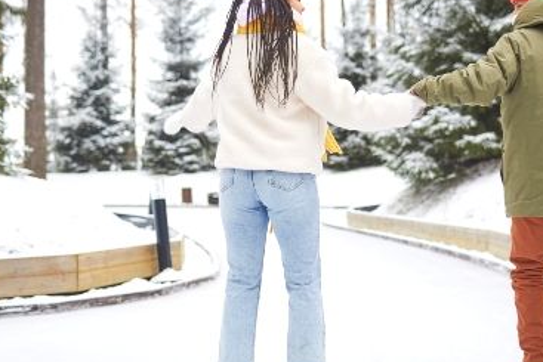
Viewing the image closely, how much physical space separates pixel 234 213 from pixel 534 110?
137 cm

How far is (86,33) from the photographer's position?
30118mm

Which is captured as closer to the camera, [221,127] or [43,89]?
[221,127]

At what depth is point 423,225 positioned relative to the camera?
1083 cm

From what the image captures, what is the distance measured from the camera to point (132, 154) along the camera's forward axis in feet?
102

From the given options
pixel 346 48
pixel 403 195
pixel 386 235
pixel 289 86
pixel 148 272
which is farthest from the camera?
pixel 346 48

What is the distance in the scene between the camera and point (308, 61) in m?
2.77

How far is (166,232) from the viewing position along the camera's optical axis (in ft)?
21.9

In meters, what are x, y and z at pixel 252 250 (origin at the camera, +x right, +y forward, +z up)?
(-0.09, 2.91, -0.31)

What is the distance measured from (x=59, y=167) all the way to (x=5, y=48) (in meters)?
18.5

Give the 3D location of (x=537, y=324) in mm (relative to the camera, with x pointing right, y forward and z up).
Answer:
(1214, 2967, -655)

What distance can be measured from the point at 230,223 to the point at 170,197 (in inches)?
905

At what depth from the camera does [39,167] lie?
1409 cm

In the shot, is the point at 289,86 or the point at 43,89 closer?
the point at 289,86

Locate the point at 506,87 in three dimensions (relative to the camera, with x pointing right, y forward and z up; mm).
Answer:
(1012, 2826, 400)

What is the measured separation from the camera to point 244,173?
9.38 feet

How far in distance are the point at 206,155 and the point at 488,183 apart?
1822 cm

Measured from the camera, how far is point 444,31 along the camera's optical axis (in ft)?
42.2

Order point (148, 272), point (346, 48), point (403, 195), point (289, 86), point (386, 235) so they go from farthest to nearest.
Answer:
point (346, 48) → point (403, 195) → point (386, 235) → point (148, 272) → point (289, 86)

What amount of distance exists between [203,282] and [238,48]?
4377mm

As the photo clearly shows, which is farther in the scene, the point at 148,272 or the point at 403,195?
the point at 403,195

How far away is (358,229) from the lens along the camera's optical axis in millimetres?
13730

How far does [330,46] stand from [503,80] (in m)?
24.9
